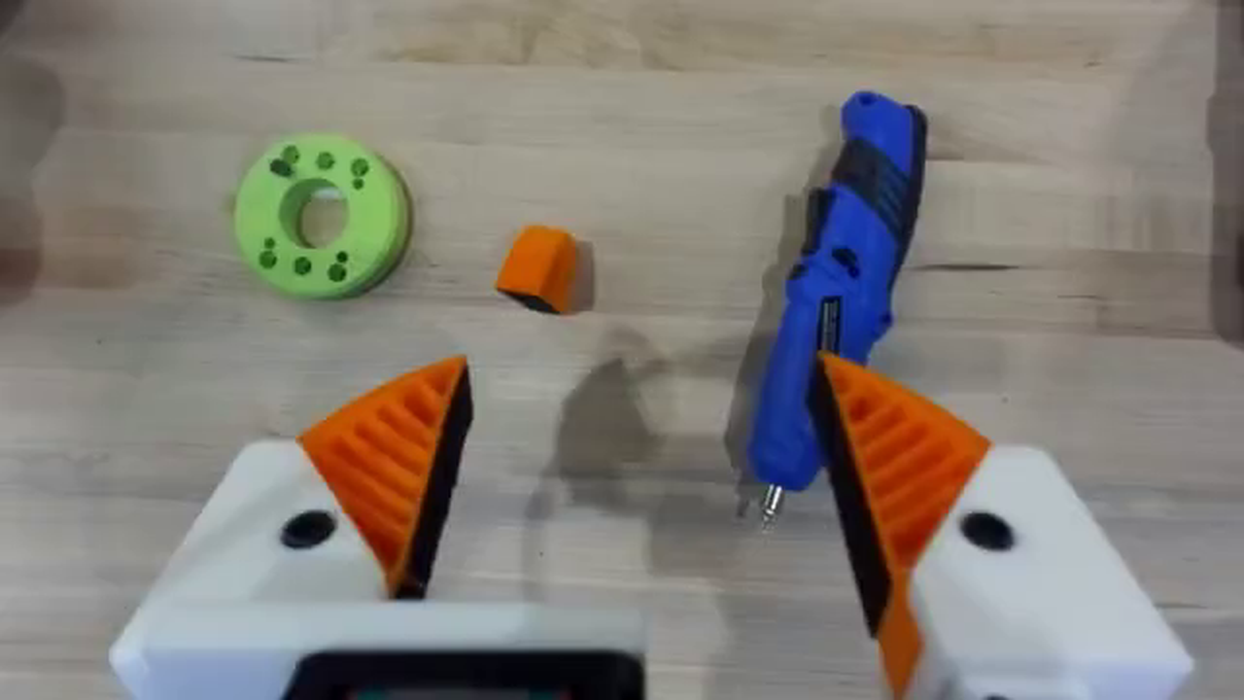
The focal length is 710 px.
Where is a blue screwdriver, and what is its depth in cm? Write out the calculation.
Position in the image: (862, 210)
Opposite edges: (786, 300), (890, 326)
Size in the image = √((890 - 786)² + (326 - 300)²) = 107 px
True size ≈ 5.3 cm
Depth = focal length · true size / size in the image = 710 · 5.3 / 107 = 35.2 cm
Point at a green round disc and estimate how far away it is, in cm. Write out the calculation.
Position in the image: (313, 162)
Opposite edges: (234, 215), (407, 215)
Size in the image = 407 - 234 = 173 px
True size ≈ 9.1 cm
Depth = focal length · true size / size in the image = 710 · 9.1 / 173 = 37.3 cm
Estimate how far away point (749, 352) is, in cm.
38.4
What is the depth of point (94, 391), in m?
0.396
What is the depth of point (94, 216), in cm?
40.2
